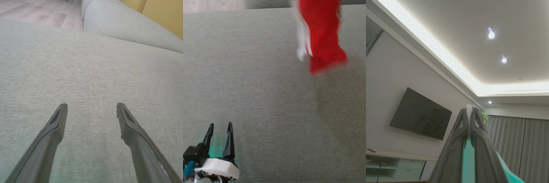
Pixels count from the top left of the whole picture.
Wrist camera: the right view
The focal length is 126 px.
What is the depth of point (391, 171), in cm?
178.5
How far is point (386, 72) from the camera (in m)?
1.983
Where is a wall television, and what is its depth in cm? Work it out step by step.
Pixel: (419, 114)
Edges: (415, 133), (431, 100)
Apparent size = √((431 - 415)² + (133 - 100)²) = 37 px
True size ≈ 67.9 cm
Distance = focal length × true size / apparent size = 126 × 67.9 / 37 = 231.2 cm
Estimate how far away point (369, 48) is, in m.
1.822
